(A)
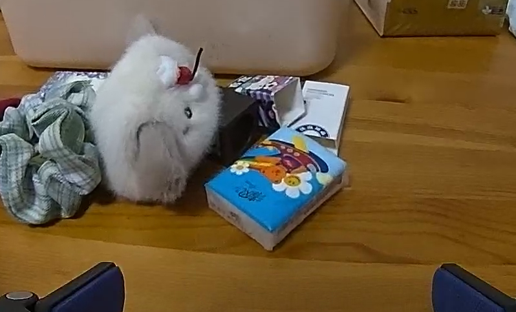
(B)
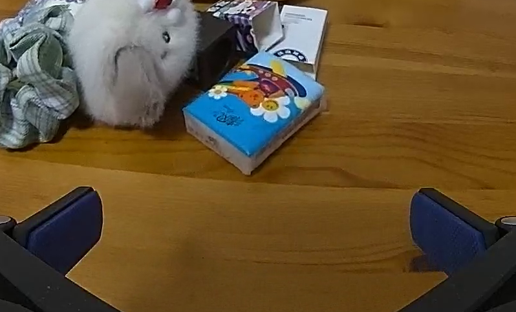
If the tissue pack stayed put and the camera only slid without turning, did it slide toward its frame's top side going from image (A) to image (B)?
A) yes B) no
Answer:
B)
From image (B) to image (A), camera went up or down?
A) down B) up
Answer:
B)
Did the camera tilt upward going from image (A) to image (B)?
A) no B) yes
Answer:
A)
